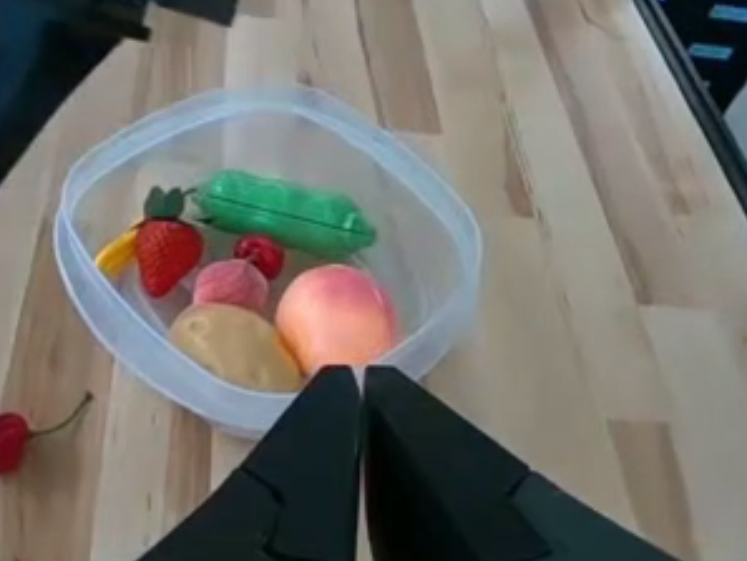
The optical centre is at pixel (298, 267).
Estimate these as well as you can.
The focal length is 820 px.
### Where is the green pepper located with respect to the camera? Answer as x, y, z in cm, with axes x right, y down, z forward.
(0.4, -2.3, 38.9)

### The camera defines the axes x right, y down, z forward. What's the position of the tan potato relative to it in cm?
(-2.9, 2.8, 33.0)

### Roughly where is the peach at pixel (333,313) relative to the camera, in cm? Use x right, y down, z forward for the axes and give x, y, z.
(1.5, 1.9, 33.8)

